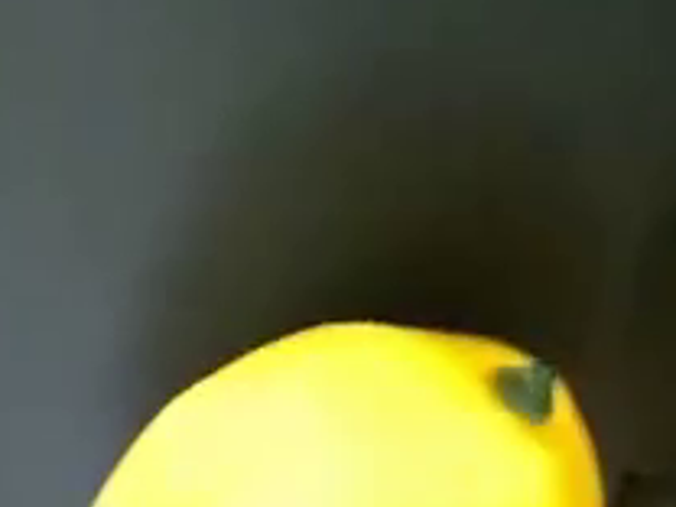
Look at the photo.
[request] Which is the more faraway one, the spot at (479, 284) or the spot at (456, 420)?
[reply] spot at (479, 284)
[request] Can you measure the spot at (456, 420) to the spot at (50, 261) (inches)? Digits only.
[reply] 2
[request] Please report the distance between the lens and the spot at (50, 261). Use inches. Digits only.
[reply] 5
